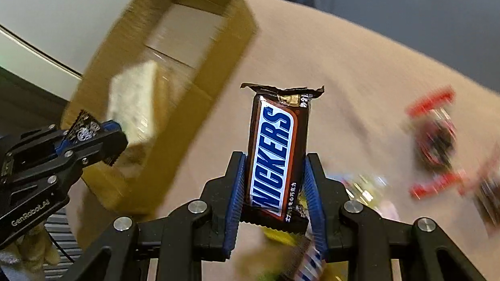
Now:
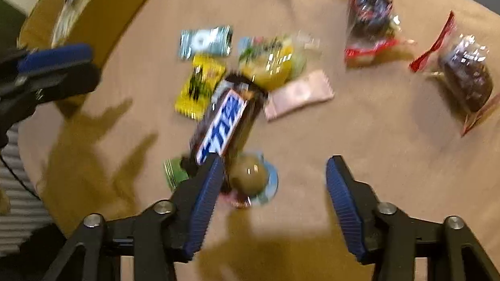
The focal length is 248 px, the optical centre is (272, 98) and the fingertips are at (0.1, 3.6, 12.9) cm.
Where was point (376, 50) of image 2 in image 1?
[437, 186]
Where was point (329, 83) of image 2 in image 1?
[398, 214]
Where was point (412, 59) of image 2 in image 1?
[462, 187]
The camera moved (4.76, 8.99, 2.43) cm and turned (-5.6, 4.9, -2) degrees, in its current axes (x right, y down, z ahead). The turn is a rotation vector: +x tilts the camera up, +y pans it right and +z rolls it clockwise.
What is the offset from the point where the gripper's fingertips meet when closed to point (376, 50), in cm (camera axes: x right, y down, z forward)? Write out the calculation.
In image 1: (437, 186)
Lens distortion: too large to triangulate
Estimated depth ≈ 14.9 cm
Right of the camera ≈ 6.7 cm
Down from the camera ≈ -3.1 cm
Offset = (right, down, depth) - fingertips = (6.7, -3.1, 14.9) - (0.1, 3.6, 12.9) = (6.6, -6.7, 2.0) cm
Between the fingers? no
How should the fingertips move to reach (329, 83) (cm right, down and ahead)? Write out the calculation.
In image 1: (398, 214)
Lens distortion: too large to triangulate
Estimated depth ≈ 16.2 cm
Right of the camera = (x - centre x) * depth / focal length = (329 - 272) * 16.2 / 248 = 3.7 cm
Down from the camera = (y - centre y) * depth / focal length = (83 - 98) * 16.2 / 248 = -1.0 cm
Offset = (right, down, depth) - fingertips = (3.7, -1.0, 16.2) - (0.1, 3.6, 12.9) = (3.6, -4.6, 3.3) cm
Between the fingers? no
